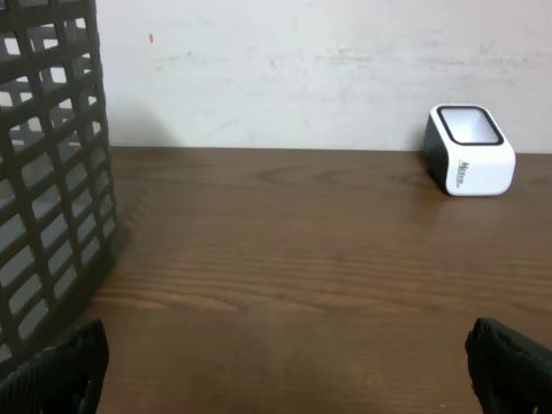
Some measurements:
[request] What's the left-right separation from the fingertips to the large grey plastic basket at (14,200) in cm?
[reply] 14.8 centimeters to the left
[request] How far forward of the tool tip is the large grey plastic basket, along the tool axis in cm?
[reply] 11.4 centimeters
